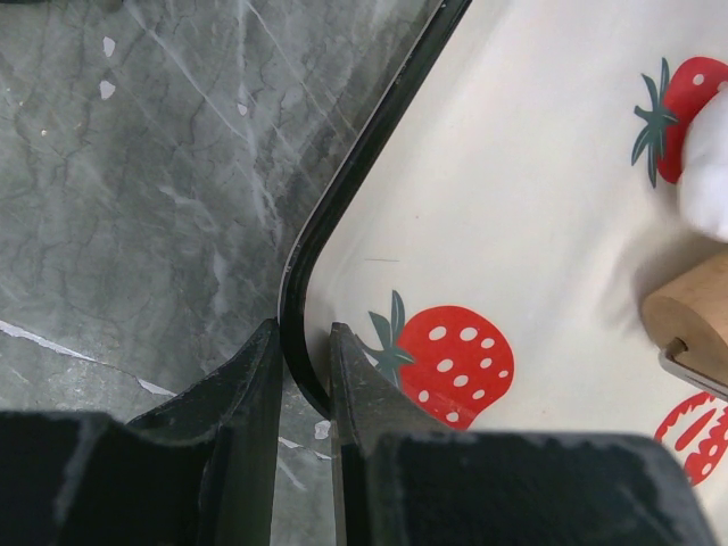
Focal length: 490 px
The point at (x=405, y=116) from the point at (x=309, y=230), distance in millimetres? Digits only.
46

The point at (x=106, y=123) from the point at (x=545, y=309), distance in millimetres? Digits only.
157

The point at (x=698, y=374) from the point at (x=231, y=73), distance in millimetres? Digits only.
191

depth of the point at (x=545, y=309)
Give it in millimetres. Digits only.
185

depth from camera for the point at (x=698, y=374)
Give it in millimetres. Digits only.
186

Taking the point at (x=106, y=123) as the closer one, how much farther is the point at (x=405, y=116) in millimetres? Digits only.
27

